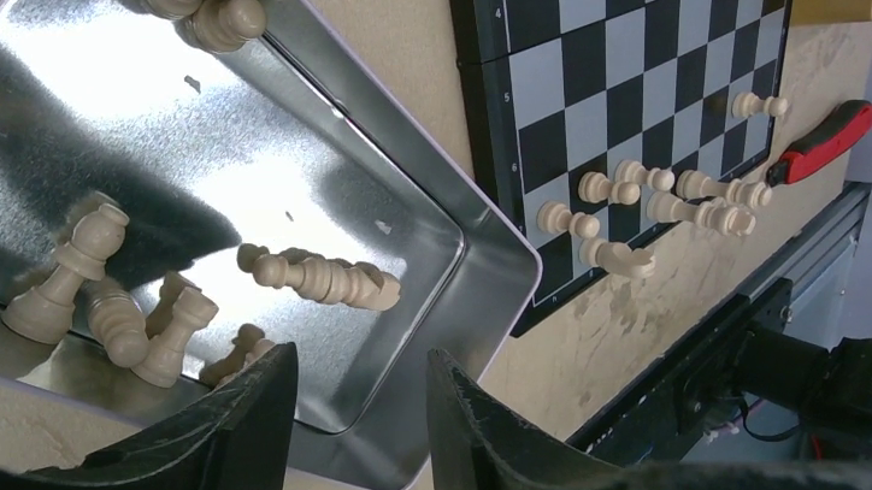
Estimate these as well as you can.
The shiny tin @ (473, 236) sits 24 cm from the camera.
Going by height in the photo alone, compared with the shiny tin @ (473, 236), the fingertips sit lower.
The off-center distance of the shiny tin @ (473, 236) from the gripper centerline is 5 cm to the right.
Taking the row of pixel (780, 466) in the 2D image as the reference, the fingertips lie above it.
